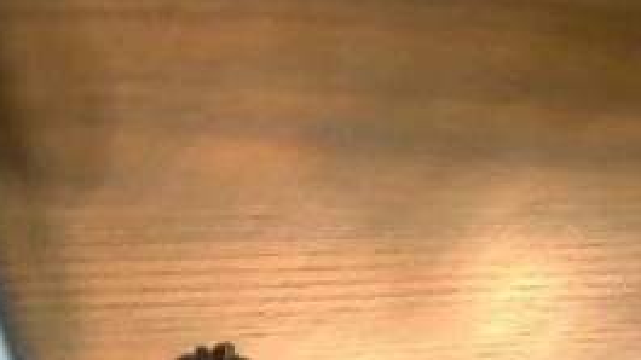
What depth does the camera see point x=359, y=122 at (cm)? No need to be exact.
approx. 13 cm
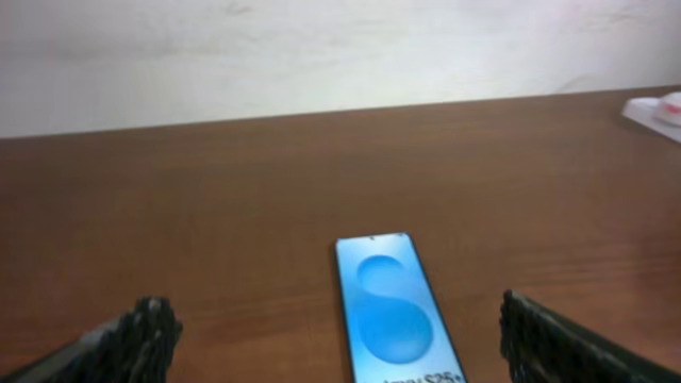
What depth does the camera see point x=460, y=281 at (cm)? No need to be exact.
approx. 31 cm
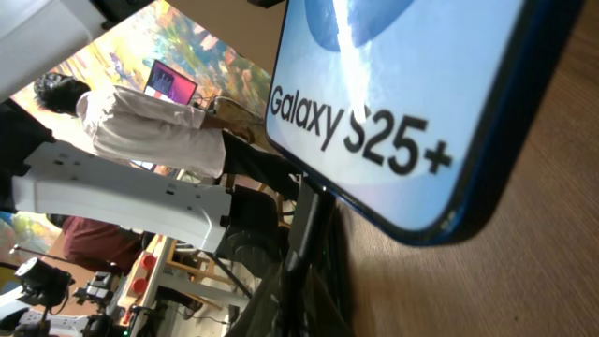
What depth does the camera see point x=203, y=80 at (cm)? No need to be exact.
approx. 260 cm
